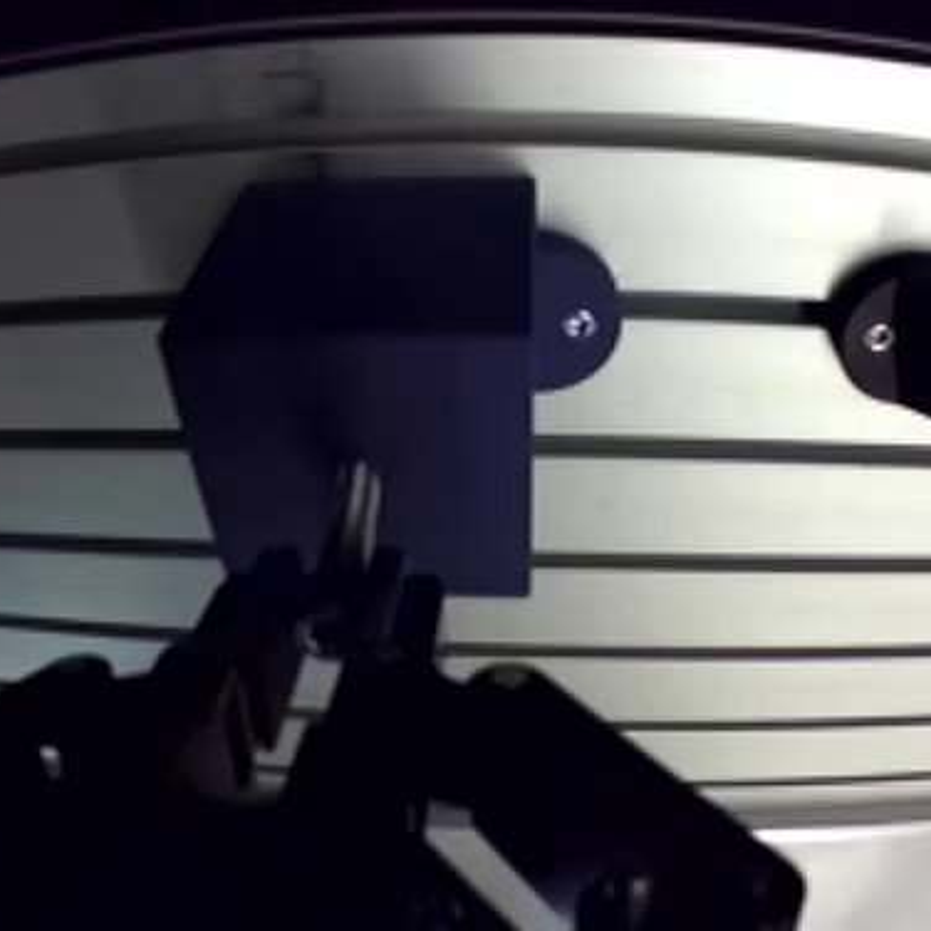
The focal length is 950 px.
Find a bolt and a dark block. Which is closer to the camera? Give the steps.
Bolt: pixel (580, 320), depth ~ 24.3 cm
Dark block: pixel (350, 318), depth ~ 17.9 cm
Compare the depths: 17.9 < 24.3
Closer to the camera: dark block
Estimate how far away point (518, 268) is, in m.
0.191
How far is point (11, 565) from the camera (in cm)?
33.6
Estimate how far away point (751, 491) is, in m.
0.293
